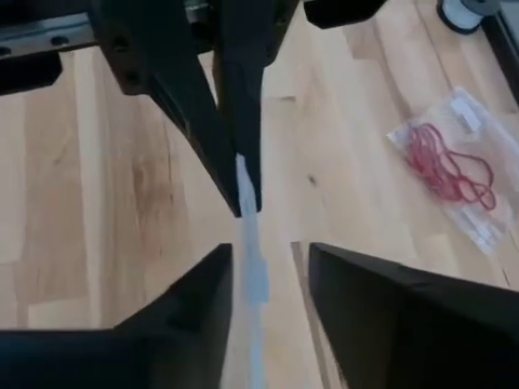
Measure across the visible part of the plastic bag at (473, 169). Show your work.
Physical size ≈ 15.7 cm
Opposite edges: (423, 114), (516, 216)
Apparent size = sqrt((516 - 423)^2 + (216 - 114)^2) = 138 px
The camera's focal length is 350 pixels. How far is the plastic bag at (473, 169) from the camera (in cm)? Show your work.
Depth = focal length * physical size / apparent size = 350 * 15.7 / 138 = 39.8 cm
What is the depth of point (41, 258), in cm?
27.6
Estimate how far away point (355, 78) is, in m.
0.41
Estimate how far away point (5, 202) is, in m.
0.28
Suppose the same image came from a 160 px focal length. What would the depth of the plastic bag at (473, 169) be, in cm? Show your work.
Depth = focal length * physical size / apparent size = 160 * 15.7 / 138 = 18.2 cm
